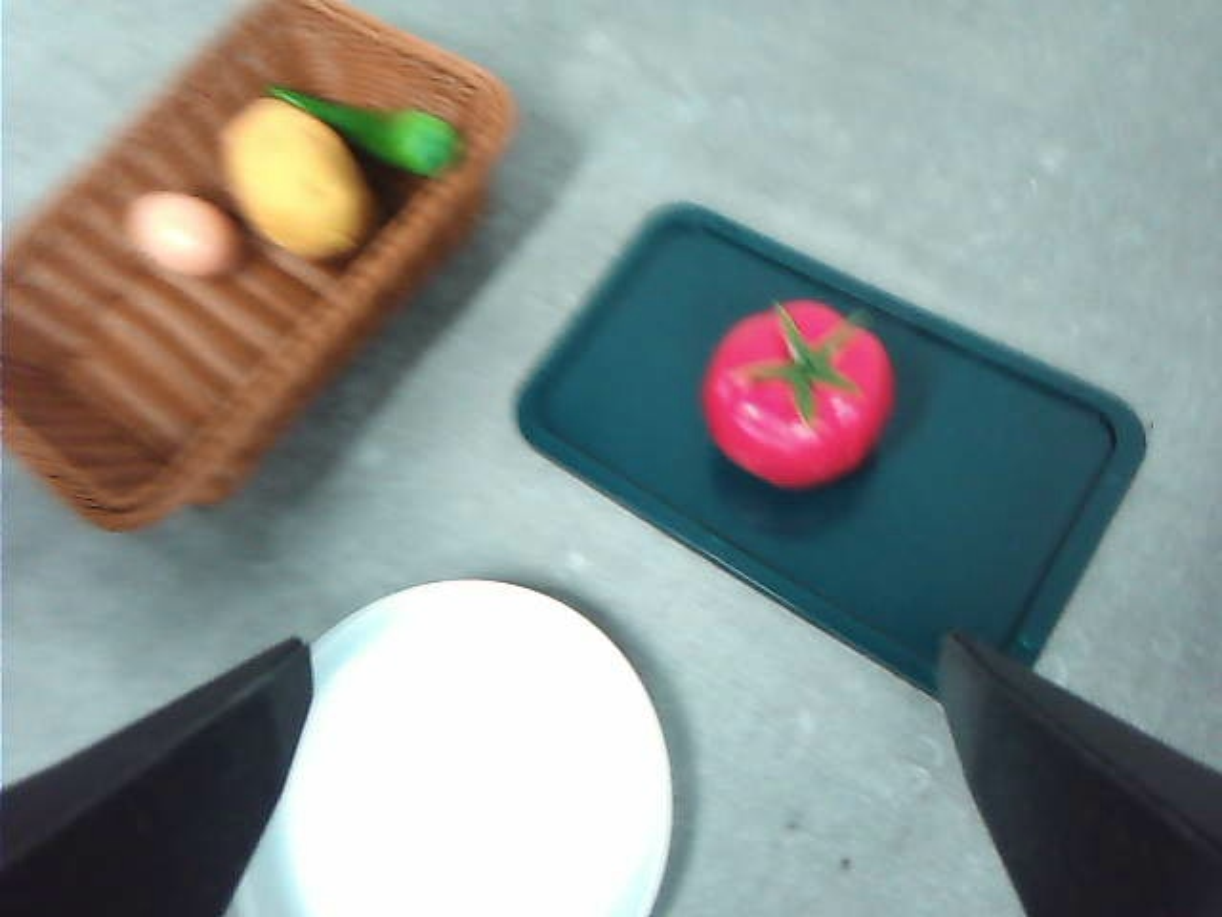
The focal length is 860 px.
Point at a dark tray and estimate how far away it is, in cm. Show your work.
Position in the image: (969, 526)
Edge pixels: (583, 312), (1078, 574)
Apparent span = √((1078 − 583)² + (574 − 312)²) = 560 px
Real span ≈ 26.4 cm
Distance from the camera = focal length × real span / apparent span = 860 × 26.4 / 560 = 40.5 cm
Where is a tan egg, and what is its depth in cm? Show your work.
Position in the image: (184, 234)
Edge pixels: (175, 269), (193, 197)
Apparent span = √((193 − 175)² + (269 − 197)²) = 74 px
Real span ≈ 4.0 cm
Distance from the camera = focal length × real span / apparent span = 860 × 4.0 / 74 = 46.5 cm
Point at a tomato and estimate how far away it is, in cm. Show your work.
Position in the image: (799, 383)
Edge pixels: (714, 352), (879, 434)
Apparent span = √((879 − 714)² + (434 − 352)²) = 184 px
Real span ≈ 7.8 cm
Distance from the camera = focal length × real span / apparent span = 860 × 7.8 / 184 = 36.5 cm
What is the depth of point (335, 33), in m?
0.48
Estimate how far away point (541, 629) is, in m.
0.39
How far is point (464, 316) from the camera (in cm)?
47.2
